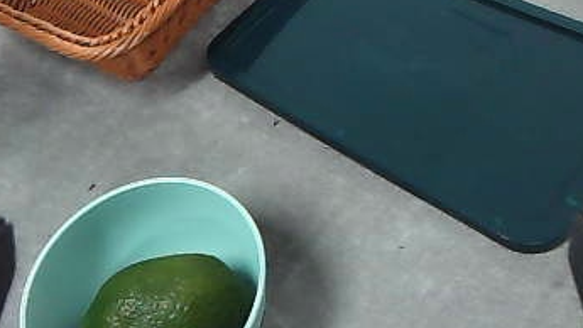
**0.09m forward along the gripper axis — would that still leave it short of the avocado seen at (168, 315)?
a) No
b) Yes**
b

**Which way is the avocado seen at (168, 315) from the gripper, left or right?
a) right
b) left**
b

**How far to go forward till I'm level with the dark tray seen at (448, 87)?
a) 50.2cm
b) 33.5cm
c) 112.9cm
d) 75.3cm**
b

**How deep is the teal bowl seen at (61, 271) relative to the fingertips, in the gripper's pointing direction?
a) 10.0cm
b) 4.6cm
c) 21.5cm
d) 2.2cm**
c

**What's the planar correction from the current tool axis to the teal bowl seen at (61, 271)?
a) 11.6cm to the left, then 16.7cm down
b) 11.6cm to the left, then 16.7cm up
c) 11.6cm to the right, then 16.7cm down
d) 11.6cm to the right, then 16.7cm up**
a

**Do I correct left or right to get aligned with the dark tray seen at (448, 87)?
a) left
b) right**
b

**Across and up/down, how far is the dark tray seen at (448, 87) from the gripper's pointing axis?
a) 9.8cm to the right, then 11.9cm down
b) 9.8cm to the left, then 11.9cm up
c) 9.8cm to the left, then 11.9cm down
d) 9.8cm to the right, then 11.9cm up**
a

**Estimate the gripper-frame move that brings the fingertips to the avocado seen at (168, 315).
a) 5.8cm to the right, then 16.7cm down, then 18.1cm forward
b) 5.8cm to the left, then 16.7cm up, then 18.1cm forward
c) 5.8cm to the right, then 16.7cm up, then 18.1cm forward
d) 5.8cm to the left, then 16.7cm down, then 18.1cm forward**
d

